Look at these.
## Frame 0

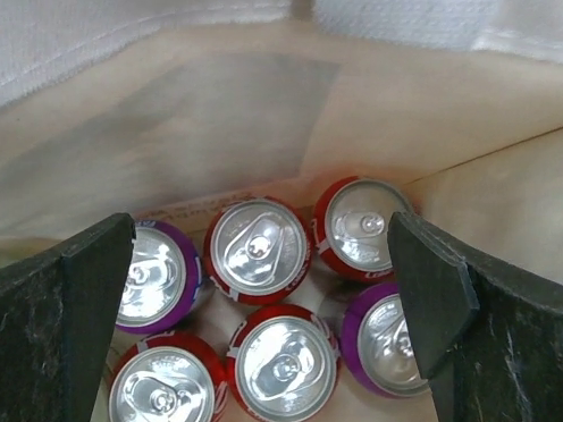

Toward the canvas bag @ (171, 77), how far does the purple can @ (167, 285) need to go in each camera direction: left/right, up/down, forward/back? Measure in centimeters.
Right: 3.1 cm, then up: 9.2 cm, then back: 11.4 cm.

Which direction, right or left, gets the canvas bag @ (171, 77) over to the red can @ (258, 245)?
Right.

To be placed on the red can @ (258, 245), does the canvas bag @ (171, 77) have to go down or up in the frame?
Down.

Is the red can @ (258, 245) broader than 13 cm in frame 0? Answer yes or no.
No.

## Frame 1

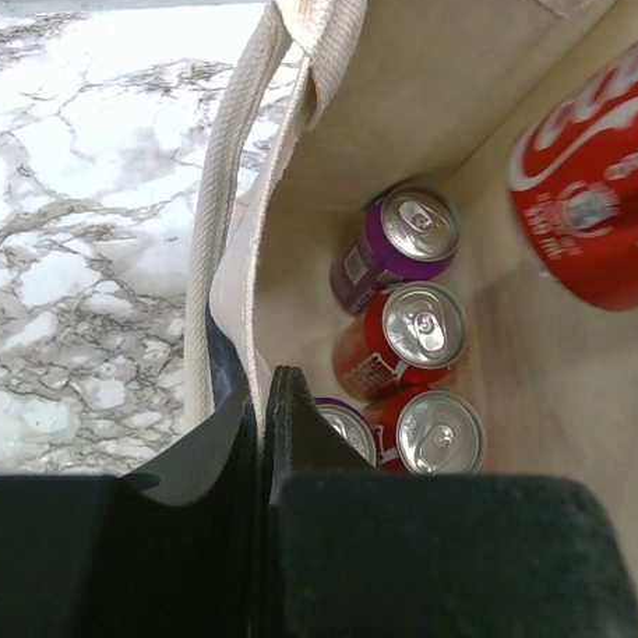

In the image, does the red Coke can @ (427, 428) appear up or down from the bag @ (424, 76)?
Down.

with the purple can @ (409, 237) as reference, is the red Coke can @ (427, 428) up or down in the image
Down.

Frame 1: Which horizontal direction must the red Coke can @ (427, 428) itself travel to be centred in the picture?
Left.

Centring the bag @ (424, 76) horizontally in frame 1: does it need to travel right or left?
Left.

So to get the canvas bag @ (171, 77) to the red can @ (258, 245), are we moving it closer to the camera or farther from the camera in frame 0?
Farther.

